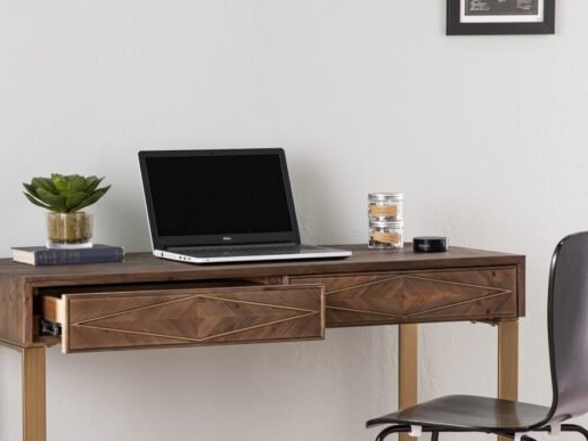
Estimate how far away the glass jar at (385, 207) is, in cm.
533.1
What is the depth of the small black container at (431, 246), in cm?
524.4
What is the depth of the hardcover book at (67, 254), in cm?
481.7
